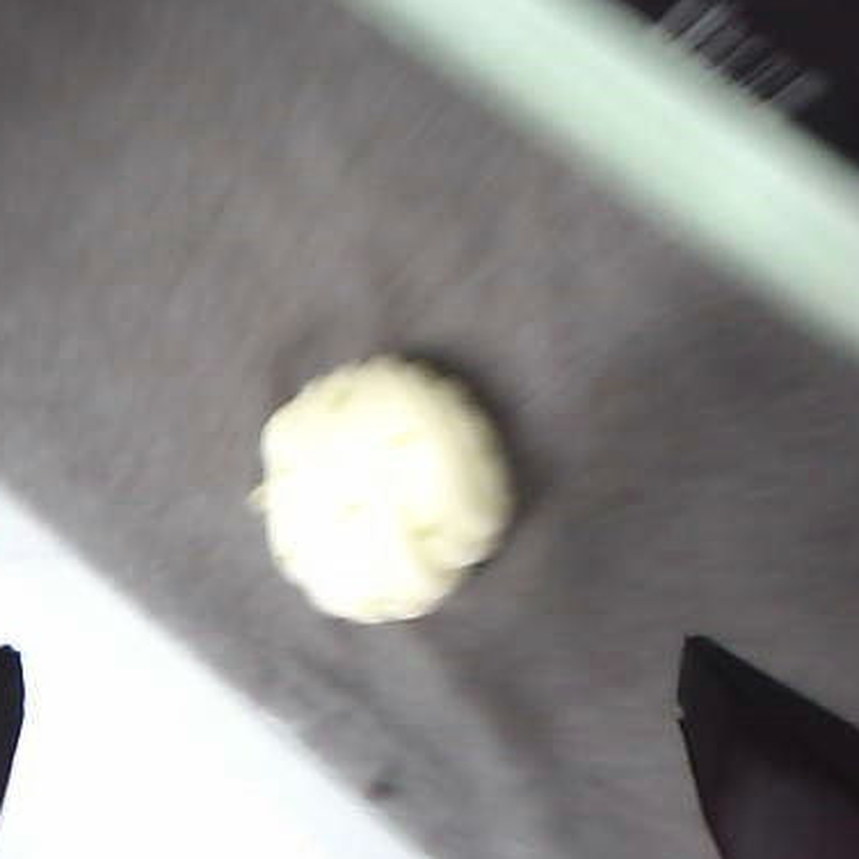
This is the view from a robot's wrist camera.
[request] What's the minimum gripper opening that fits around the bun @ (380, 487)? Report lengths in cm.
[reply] About 5.5 centimeters
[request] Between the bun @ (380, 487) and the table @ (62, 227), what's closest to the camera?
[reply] The bun
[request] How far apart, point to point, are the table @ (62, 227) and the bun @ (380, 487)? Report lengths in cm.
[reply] About 11.0 centimeters
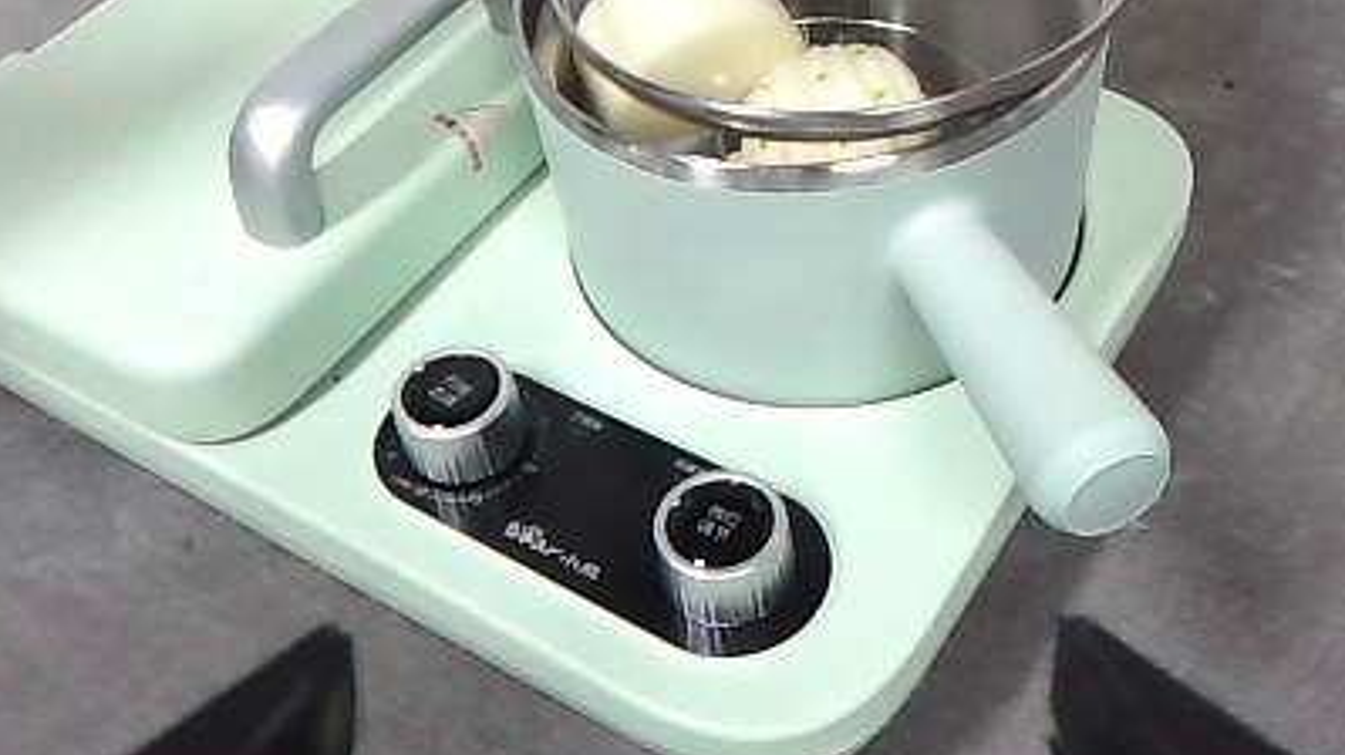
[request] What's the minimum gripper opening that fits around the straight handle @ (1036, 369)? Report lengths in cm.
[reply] About 2.8 centimeters
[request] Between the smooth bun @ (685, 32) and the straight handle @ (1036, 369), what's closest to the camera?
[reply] The straight handle
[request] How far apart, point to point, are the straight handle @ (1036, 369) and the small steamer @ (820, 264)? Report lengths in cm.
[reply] About 6.5 centimeters
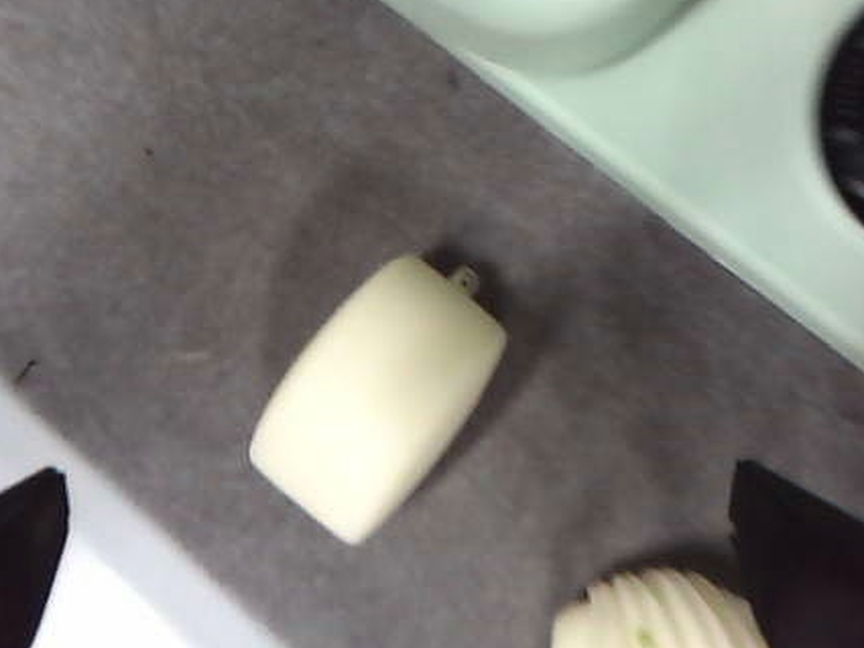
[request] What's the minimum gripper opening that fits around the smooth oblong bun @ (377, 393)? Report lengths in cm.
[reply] About 3.7 centimeters
